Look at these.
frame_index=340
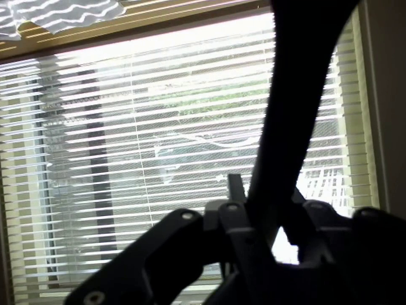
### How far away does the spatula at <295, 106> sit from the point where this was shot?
0.103m.

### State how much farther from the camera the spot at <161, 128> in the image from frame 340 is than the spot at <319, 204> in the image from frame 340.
0.615m.

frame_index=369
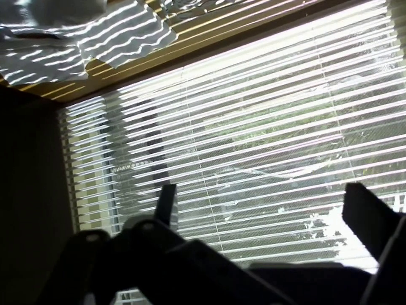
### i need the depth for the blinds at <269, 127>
0.692m.

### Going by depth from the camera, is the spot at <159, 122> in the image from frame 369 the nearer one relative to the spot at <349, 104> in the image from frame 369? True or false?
False.

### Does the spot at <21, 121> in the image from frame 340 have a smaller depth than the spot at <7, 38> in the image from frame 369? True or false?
False.

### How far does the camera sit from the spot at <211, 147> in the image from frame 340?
0.718m.

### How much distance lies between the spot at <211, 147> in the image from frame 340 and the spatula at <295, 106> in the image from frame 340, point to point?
0.615m.

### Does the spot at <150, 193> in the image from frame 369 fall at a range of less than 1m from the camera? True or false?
True.

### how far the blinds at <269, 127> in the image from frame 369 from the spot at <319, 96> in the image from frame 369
0.121m.

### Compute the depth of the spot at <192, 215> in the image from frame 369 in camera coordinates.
0.747m.

